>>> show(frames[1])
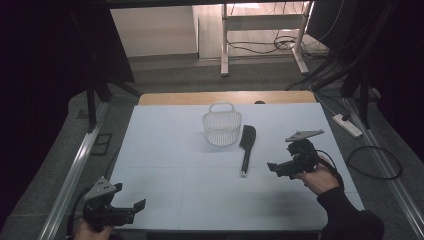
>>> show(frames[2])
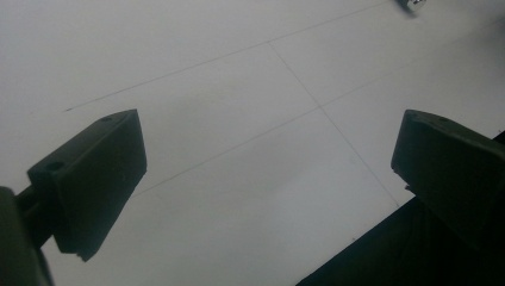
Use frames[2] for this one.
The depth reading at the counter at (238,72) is twenty-five centimetres.
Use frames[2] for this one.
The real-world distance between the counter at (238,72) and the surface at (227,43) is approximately four centimetres.
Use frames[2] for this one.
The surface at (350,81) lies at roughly twenty-six centimetres from the camera.
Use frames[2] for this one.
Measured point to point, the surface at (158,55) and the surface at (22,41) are twelve centimetres apart.
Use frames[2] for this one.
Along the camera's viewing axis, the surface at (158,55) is twenty-five centimetres out.
